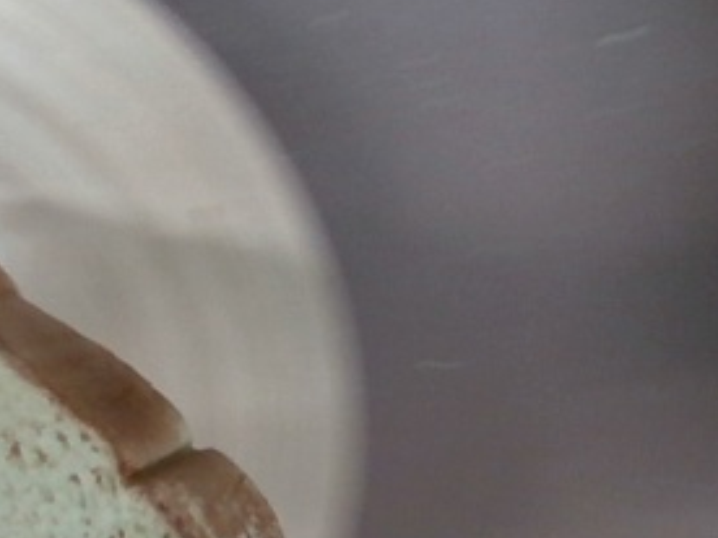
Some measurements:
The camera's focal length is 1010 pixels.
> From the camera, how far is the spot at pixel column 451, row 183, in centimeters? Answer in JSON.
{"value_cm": 28.9}
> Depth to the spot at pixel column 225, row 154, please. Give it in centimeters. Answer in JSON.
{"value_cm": 23.9}
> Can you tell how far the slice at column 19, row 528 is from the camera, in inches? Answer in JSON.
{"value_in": 6.6}
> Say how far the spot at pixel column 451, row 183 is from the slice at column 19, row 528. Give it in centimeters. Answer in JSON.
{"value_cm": 16.2}
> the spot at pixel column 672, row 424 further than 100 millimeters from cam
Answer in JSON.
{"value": true}
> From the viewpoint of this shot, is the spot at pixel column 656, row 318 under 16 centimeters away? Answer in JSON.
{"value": false}
